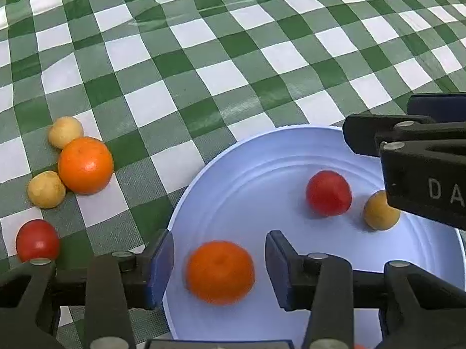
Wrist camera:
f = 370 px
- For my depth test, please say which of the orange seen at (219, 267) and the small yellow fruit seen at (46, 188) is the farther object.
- the small yellow fruit
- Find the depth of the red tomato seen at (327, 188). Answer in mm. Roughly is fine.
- 232 mm
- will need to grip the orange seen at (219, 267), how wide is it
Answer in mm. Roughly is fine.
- 38 mm
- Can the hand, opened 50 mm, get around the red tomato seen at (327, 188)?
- yes
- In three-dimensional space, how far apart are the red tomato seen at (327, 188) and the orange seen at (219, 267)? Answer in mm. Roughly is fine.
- 86 mm
